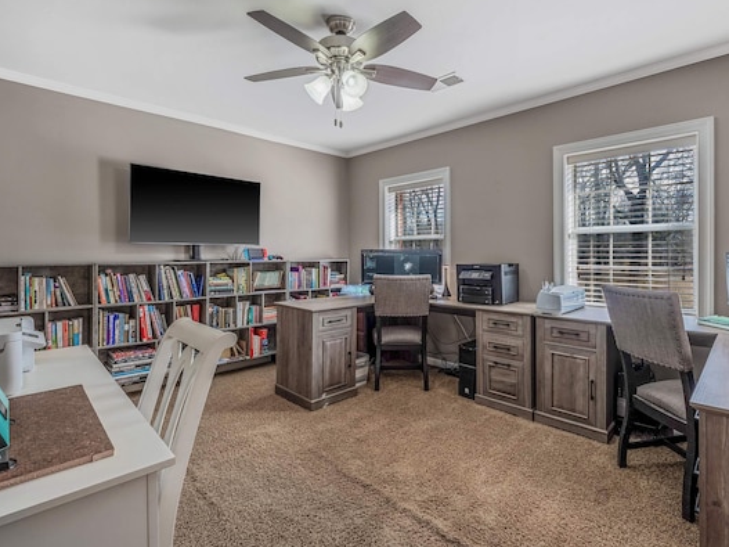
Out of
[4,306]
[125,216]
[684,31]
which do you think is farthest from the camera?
[125,216]

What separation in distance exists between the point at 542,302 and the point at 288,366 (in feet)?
6.67

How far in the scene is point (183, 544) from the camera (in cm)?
169

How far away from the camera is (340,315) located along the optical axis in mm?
3229

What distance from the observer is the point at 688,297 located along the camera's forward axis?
8.78ft

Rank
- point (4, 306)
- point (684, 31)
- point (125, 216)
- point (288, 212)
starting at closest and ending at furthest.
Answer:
point (684, 31) < point (4, 306) < point (125, 216) < point (288, 212)

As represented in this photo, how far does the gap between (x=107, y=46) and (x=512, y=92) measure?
9.61ft

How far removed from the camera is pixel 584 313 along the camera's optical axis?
2.74 m

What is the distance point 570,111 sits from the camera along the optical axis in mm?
3168

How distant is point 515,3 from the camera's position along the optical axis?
2.07 meters

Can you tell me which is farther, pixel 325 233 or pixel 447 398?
pixel 325 233

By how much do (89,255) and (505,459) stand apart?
3.57 m

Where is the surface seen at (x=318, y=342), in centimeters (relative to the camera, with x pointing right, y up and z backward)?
(-34, -53, -309)

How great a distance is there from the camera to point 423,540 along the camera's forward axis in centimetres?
166

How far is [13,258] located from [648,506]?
172 inches

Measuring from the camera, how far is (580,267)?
10.6 ft

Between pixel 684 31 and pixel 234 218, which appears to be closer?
pixel 684 31

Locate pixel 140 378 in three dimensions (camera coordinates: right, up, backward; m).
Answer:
(-1.91, -0.90, -3.53)

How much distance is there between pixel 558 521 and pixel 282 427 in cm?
176

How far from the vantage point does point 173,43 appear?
258 centimetres

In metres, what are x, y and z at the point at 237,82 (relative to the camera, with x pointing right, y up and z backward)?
(-0.98, 1.49, -3.14)

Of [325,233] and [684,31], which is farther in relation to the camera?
[325,233]

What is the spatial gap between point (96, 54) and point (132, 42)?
370 mm
